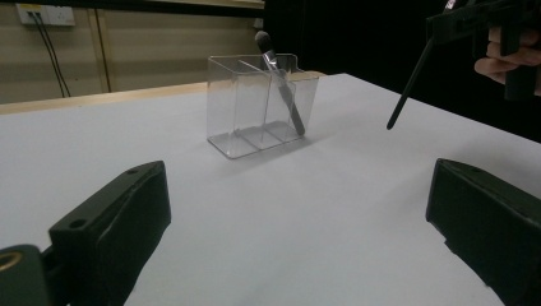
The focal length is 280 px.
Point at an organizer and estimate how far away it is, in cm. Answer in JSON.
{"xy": [259, 98], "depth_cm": 29.3}
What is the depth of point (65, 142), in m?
0.298
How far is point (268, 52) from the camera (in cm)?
33.9
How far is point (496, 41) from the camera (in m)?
0.279
